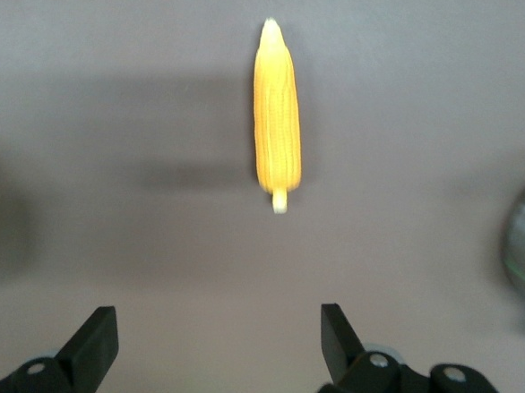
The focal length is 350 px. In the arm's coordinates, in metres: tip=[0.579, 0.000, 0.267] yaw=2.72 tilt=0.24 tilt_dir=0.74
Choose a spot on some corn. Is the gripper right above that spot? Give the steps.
Corn: pixel (278, 132)
Where the gripper would land: (253, 157)
Offset right in the image: about 0.028 m
Offset up in the image: about 0.040 m
Image right, in the arm's axes = (cos(yaw), sin(yaw)) = (cos(2.72), sin(2.72)) = (-0.912, 0.409)
Image up, in the arm's axes = (-sin(yaw), cos(yaw)) = (-0.409, -0.912)
Move = offset right * image right + offset up * image up = 0.028 * (-0.912, 0.409) + 0.040 * (-0.409, -0.912) = (-0.042, -0.025) m
New position = tip + move = (0.579, 0.000) + (-0.042, -0.025) = (0.537, -0.025) m
Length of the move = sqrt((-0.042)^2 + (-0.025)^2) = 0.049 m
Lined up (within 0.02 m)? 0.049 >= 0.02, so no
